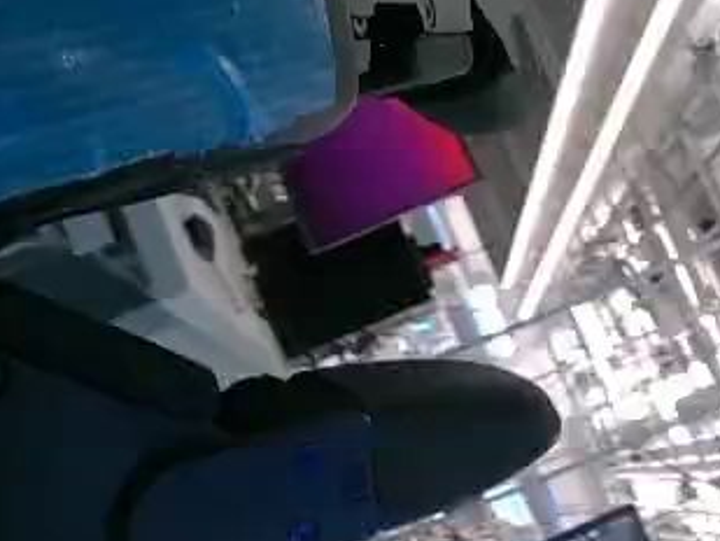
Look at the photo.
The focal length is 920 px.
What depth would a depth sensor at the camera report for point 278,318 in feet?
6.5
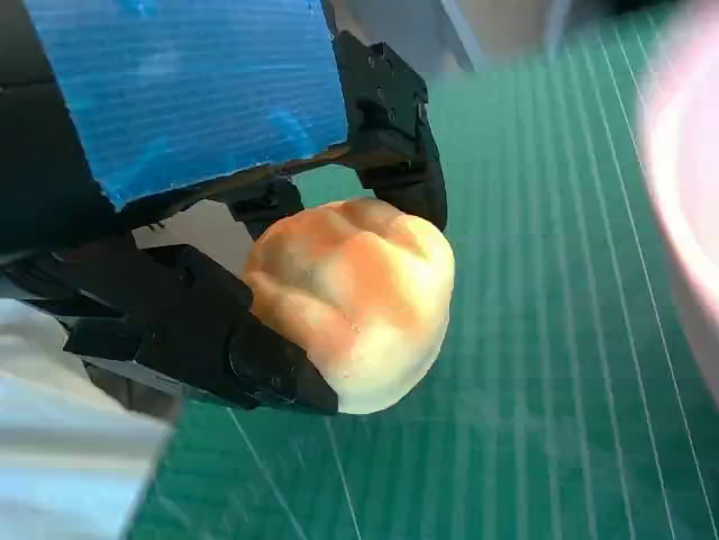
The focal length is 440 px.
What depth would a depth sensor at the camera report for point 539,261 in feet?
0.7
